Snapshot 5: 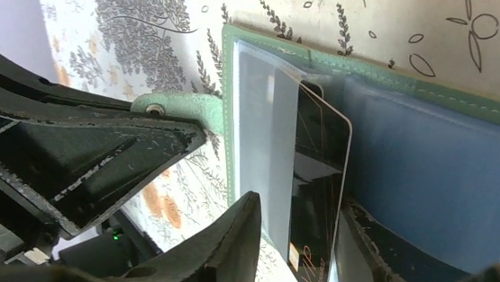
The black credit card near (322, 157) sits 135 millimetres from the camera.
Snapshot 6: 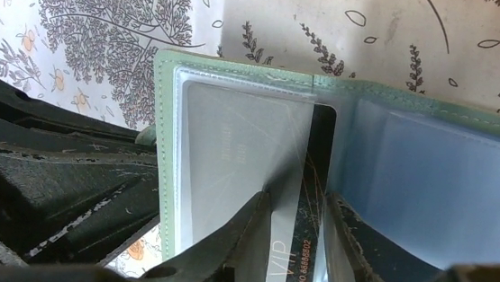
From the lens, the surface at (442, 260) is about 119 millimetres away.
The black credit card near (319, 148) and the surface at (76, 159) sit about 85 millimetres from each other.
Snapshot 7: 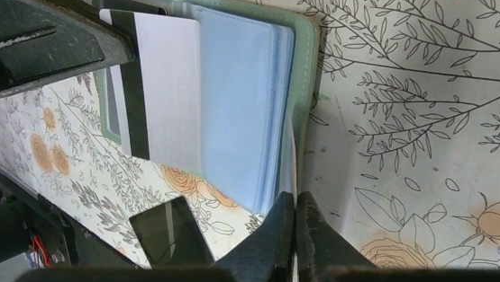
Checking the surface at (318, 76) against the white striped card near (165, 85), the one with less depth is the surface at (318, 76).
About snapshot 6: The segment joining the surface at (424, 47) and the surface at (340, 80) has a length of 29 millimetres.
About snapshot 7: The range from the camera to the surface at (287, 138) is 176 millimetres.
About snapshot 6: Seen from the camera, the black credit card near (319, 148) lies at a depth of 135 millimetres.
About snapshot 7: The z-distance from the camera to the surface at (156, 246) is 301 millimetres.
